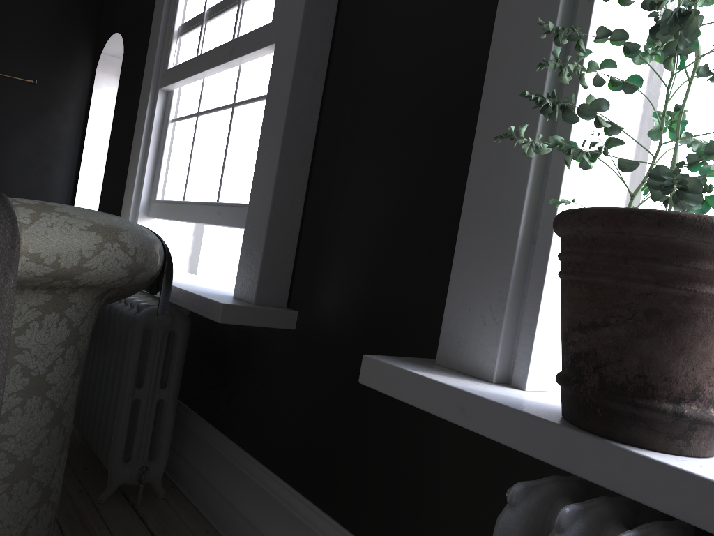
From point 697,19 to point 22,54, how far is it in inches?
216

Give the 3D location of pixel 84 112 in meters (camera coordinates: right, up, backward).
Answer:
(-2.36, 1.45, -5.36)

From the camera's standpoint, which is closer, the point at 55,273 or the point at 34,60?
the point at 55,273

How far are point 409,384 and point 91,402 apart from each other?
2.06 metres

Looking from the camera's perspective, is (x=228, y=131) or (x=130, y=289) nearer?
(x=130, y=289)

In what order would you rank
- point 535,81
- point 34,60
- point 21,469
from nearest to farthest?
point 535,81 < point 21,469 < point 34,60

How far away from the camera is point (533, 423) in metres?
1.02

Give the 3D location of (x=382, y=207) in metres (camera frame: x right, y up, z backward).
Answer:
(0.08, 0.22, -1.90)

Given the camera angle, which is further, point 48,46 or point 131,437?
point 48,46

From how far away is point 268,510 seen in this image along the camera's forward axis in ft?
7.12

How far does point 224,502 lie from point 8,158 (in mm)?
3998

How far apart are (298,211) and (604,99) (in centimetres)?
143

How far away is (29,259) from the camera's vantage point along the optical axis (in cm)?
141

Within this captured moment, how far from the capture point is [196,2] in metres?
3.23

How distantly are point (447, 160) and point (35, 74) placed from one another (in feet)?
15.4

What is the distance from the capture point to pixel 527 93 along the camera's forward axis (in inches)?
36.7

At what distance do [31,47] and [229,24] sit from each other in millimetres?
3147

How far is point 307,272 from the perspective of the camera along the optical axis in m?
2.20

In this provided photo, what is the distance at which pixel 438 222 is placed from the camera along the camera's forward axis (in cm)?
170

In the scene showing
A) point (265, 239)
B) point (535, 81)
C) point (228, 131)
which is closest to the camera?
point (535, 81)

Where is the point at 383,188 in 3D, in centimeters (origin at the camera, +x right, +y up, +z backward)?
(8, 28, -191)

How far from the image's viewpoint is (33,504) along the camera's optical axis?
176cm

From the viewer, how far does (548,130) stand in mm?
1309
